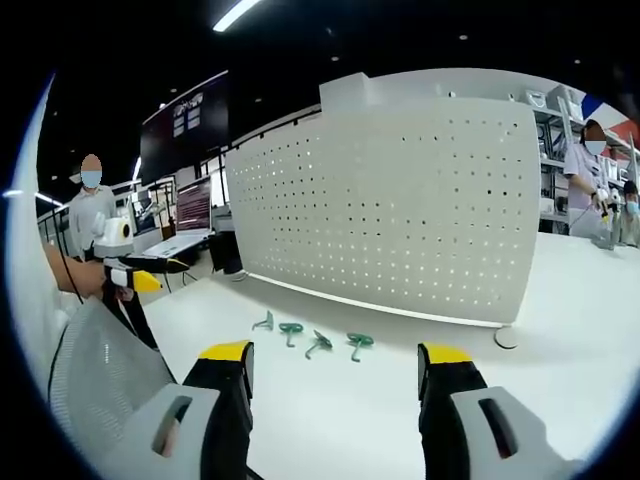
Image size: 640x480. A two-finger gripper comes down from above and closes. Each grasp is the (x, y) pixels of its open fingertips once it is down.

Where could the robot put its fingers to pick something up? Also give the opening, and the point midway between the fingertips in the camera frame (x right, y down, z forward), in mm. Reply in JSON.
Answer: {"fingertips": [[284, 339], [300, 321]], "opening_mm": 58, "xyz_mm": [-70, 153, 360]}

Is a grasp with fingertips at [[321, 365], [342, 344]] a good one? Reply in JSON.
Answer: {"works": false, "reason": "misses"}

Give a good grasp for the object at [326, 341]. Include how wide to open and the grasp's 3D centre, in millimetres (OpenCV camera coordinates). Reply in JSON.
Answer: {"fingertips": [[314, 352], [332, 333]], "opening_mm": 54, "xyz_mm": [-12, 158, 321]}

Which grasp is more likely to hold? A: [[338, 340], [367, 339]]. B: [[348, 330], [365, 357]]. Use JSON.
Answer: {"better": "B", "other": "finger_hits_object"}

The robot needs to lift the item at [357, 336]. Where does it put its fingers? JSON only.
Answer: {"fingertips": [[356, 331], [359, 358]]}

